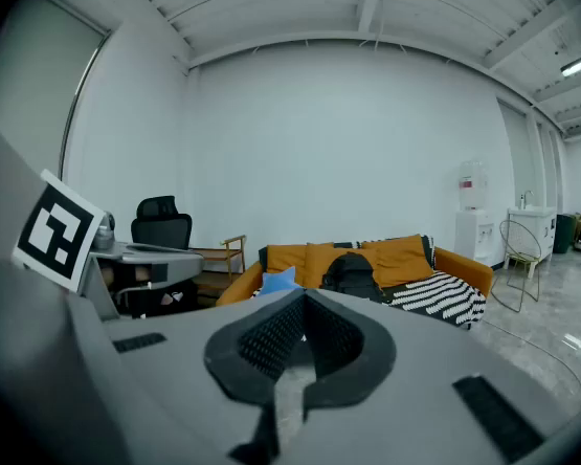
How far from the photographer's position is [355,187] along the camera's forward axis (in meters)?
1.175

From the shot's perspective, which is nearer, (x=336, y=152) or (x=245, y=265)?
(x=336, y=152)

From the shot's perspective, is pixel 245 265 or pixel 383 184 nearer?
pixel 383 184

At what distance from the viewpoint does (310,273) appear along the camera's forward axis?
0.998 metres

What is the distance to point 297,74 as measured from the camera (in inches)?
41.25

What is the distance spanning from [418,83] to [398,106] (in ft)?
1.461

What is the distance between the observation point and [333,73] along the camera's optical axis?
0.993 m

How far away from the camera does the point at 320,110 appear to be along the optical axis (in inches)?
43.02

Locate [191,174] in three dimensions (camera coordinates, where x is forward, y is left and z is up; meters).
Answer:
(1.390, 1.000, 0.550)

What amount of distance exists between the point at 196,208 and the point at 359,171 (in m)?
1.542

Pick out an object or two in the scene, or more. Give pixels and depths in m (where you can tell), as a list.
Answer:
- wire chair (517, 256)
- back cushions (400, 260): 1.002 m

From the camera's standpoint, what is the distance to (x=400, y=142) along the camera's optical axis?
1.029 meters

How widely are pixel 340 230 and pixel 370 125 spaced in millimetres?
948

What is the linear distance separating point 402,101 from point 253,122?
1393 millimetres

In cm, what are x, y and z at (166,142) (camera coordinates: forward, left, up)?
(119.9, 122.5, 82.3)

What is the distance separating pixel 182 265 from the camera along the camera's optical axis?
0.152 meters

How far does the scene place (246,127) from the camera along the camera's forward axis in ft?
4.007
